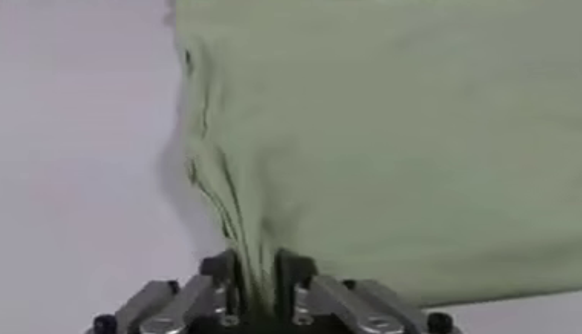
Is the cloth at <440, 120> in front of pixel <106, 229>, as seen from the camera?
No.

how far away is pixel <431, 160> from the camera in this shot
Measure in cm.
37.2 centimeters.

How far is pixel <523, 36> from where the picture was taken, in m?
0.539 meters.

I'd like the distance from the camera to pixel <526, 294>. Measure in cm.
29.7 centimeters.

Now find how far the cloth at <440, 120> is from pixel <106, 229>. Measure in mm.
266 millimeters.

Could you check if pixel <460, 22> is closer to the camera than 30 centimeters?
No.

